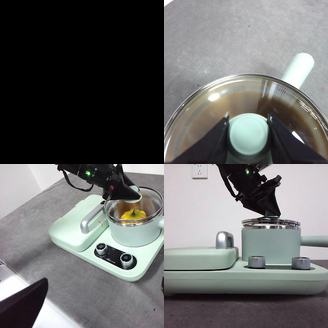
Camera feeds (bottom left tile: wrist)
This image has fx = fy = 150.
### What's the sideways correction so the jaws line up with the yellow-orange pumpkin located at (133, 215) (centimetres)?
8.4 cm to the right

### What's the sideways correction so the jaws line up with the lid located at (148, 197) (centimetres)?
12.7 cm to the right

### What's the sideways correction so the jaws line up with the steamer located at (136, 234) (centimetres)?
8.3 cm to the right

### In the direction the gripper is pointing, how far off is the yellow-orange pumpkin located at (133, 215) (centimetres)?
around 34.4 cm

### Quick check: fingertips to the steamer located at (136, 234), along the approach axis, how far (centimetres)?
around 28.4 cm

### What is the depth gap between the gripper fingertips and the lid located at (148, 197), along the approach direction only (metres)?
around 0.365 m

